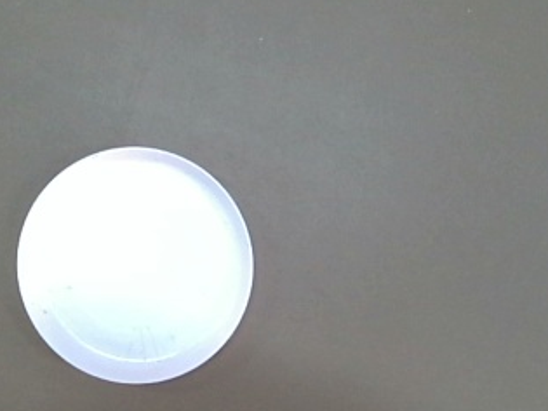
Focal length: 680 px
If I'm looking through this camera, how far away is pixel (89, 143)?
A: 35.4 centimeters
B: 53.4 centimeters
C: 80.4 centimeters
B: 53.4 centimeters
What distance separates pixel (474, 77) from the camera?
A: 55.8 centimeters
B: 30.2 centimeters
C: 16.4 centimeters
D: 103.1 centimeters
A: 55.8 centimeters
What is the distance between the camera and pixel (162, 26)?
A: 24.9 centimeters
B: 53.9 centimeters
C: 11.5 centimeters
D: 5.3 centimeters
B: 53.9 centimeters
What's the depth of pixel (80, 105) in this frame?
A: 53.3 centimeters
B: 33.2 centimeters
A: 53.3 centimeters
